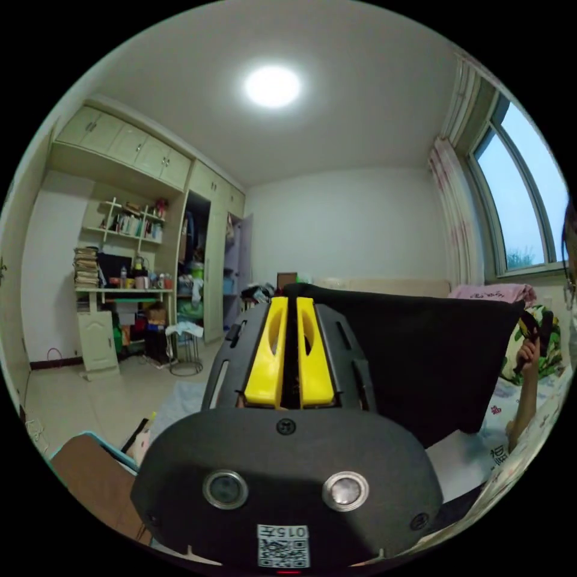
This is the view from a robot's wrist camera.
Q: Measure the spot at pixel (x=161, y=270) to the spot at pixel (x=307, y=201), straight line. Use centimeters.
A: I get 276.2 centimeters.
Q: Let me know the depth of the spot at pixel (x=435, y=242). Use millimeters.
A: Its depth is about 2189 millimeters.
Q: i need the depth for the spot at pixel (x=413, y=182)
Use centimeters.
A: About 222.1 centimeters from the camera.
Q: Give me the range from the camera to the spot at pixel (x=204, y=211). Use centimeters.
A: The spot at pixel (x=204, y=211) sits about 256.5 centimeters away.
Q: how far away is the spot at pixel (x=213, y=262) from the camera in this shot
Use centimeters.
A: Estimated at 265.1 centimeters.
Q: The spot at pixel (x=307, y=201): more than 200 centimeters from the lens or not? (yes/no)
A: Yes.
